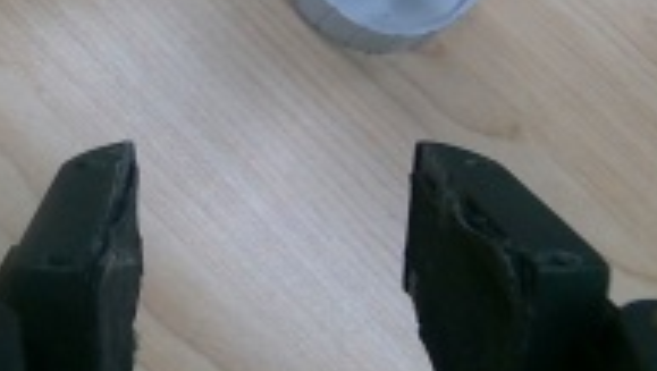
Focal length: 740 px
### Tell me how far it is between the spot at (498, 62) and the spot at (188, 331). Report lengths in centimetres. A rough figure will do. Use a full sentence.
A string stretched from the spot at (498, 62) to the spot at (188, 331) would measure 12 cm.

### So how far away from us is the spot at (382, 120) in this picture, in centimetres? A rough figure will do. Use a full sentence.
From where the picture was taken, the spot at (382, 120) is about 22 cm away.

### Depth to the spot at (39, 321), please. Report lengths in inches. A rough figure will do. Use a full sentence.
The estimated depth of the spot at (39, 321) from the camera is 3 in.

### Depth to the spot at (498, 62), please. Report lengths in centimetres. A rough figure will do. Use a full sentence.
Measured from the camera, the spot at (498, 62) is 23 cm away.

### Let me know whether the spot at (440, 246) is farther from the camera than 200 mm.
no

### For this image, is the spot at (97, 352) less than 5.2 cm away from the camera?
no

